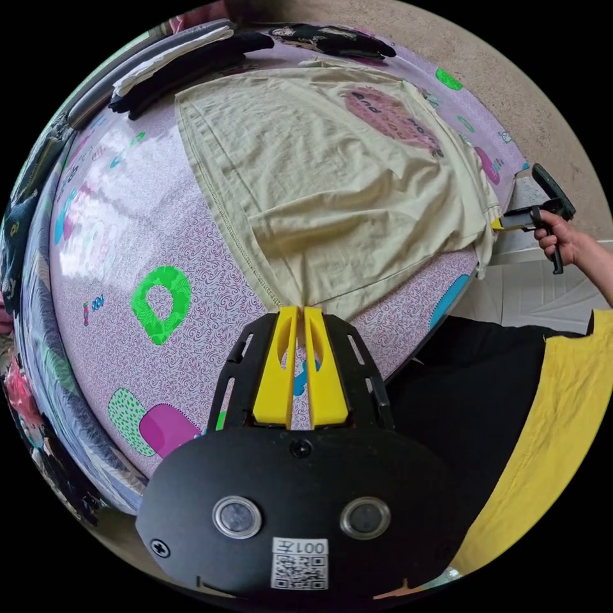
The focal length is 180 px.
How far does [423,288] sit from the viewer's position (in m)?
0.21

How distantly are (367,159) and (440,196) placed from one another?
0.423 ft

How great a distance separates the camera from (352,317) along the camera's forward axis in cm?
19.5

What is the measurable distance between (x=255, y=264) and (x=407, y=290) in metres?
0.18

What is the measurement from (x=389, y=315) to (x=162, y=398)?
0.32m

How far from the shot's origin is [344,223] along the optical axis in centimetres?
17.8

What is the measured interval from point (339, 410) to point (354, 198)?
0.21 m

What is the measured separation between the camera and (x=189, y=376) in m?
0.18

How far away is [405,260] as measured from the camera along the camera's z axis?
0.20 metres

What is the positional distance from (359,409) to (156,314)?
241mm

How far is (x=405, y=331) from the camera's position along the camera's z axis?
0.683ft

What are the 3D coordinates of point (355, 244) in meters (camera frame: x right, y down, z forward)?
(0.050, -0.075, 0.188)

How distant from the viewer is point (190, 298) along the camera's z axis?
0.586ft

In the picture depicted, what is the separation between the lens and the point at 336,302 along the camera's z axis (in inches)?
7.48

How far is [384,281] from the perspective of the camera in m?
0.19

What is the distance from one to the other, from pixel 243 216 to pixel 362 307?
16.9 centimetres

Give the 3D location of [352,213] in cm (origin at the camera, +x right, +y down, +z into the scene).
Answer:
(4.7, -11.0, 17.9)

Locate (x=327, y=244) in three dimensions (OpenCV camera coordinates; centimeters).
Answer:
(1.9, -7.3, 18.5)
